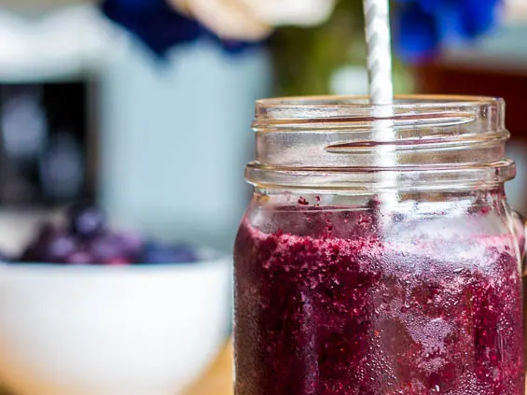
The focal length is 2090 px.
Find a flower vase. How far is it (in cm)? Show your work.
Position in the image: (329, 55)
Endpoints: (272, 57), (395, 55)
Size in the image = sqrt((395 - 272)^2 + (57 - 55)^2) = 123 px
Real size ≈ 5.4 cm
Distance from the camera = focal length * real size / size in the image = 2090 * 5.4 / 123 = 91.8 cm
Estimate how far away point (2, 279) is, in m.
0.789
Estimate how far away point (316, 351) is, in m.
0.572
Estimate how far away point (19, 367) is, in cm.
79.0
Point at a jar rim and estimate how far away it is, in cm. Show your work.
Position in the image: (381, 143)
Endpoints: (256, 145), (506, 141)
Size in the image = sqrt((506 - 256)^2 + (145 - 141)^2) = 250 px
Real size ≈ 6.9 cm
Distance from the camera = focal length * real size / size in the image = 2090 * 6.9 / 250 = 57.7 cm
